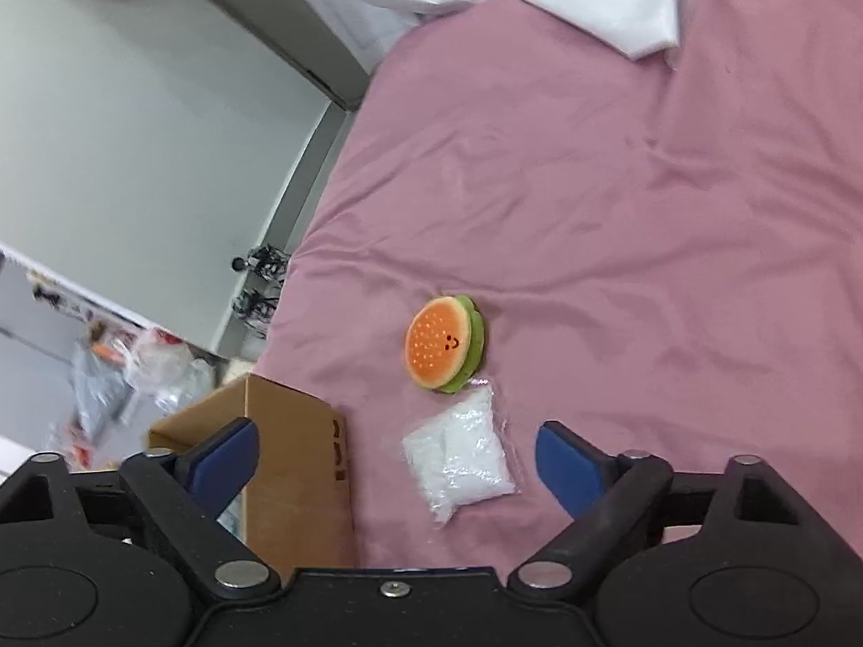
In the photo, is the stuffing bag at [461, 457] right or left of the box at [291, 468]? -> right
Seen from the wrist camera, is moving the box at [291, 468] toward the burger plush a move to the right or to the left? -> right
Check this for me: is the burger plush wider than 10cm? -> no
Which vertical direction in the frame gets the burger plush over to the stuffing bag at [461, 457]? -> down
